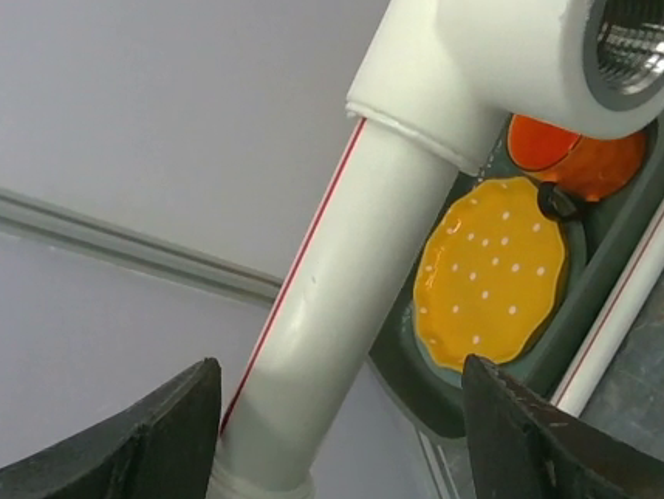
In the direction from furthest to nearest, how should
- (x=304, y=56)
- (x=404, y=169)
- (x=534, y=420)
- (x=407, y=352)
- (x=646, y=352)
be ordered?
(x=407, y=352) > (x=304, y=56) > (x=646, y=352) > (x=404, y=169) > (x=534, y=420)

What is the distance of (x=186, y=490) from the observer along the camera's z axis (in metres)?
0.11

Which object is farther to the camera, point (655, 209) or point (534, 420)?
point (655, 209)

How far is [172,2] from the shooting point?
0.53 m

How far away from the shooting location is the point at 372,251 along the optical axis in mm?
126

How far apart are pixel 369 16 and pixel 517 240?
24.9 centimetres

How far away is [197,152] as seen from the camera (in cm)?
61.8

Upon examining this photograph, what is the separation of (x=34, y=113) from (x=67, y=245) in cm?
13.2

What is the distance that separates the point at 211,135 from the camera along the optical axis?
0.61 meters

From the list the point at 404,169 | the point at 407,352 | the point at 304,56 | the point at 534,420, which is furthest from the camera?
the point at 407,352

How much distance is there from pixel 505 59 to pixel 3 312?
539 millimetres

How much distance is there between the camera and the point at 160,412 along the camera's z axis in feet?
0.33

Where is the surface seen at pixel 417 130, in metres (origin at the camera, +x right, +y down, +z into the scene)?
(0.016, -0.023, 0.118)

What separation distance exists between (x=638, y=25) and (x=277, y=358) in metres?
0.09

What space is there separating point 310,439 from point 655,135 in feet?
1.47

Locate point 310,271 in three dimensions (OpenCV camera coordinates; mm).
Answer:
(-5, 5, 131)

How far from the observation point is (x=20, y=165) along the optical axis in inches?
23.09

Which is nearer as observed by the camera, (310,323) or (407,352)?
(310,323)

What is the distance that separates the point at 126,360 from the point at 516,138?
1.335 ft

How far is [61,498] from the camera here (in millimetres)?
64

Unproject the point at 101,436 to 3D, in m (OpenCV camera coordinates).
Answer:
(-0.035, 0.029, 0.092)

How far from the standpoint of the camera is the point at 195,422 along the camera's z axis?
0.383ft

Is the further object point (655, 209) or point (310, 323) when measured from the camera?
point (655, 209)
